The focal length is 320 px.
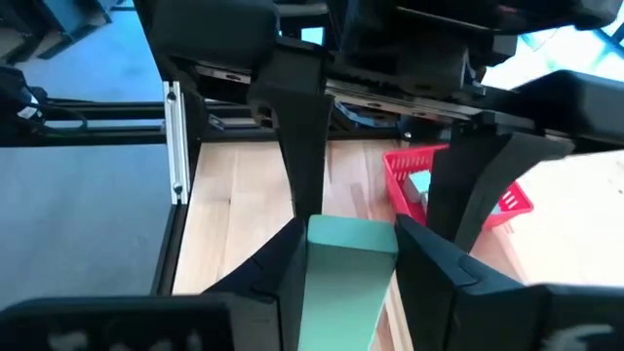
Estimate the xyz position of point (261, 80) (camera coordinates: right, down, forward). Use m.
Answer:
(-0.020, -0.033, 0.110)

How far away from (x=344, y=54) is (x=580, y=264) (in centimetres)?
43.4

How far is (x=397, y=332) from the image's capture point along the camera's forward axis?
32.4 centimetres

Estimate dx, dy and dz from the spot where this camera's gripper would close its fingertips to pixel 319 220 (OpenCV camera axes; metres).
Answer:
(-0.010, -0.004, -0.005)

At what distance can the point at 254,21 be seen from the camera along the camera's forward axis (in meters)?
0.104

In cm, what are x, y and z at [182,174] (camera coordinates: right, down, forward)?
(-17.5, -0.2, 40.6)

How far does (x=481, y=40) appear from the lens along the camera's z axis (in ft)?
0.381

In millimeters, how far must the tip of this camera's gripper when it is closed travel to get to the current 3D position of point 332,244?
15

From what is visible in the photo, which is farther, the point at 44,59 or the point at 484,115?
the point at 44,59

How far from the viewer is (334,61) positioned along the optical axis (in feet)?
0.391

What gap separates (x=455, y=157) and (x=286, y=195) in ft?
0.994

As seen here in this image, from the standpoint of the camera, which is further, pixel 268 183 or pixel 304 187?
pixel 268 183

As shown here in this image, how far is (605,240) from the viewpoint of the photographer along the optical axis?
407mm

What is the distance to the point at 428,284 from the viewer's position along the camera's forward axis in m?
0.071

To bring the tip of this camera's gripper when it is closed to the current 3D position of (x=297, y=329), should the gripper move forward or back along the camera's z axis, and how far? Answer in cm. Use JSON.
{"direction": "back", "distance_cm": 2.4}

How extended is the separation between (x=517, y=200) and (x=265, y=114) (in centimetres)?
36.7

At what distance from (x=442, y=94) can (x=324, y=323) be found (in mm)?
96

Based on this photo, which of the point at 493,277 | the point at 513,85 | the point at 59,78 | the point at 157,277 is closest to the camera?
the point at 493,277

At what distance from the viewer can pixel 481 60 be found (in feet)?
0.412

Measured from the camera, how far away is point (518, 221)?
1.369 feet

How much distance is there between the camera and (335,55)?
0.398ft

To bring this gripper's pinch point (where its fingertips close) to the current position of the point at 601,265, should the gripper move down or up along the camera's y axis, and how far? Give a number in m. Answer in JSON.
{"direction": "down", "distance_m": 0.092}

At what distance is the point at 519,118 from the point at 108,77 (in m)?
2.468

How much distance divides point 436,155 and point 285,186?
29.6 centimetres

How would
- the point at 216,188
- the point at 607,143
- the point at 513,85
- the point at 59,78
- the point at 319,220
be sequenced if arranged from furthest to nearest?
the point at 59,78
the point at 513,85
the point at 216,188
the point at 607,143
the point at 319,220

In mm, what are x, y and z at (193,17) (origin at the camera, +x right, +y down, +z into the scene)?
(-40, -51, 101)

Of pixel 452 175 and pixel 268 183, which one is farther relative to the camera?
pixel 268 183
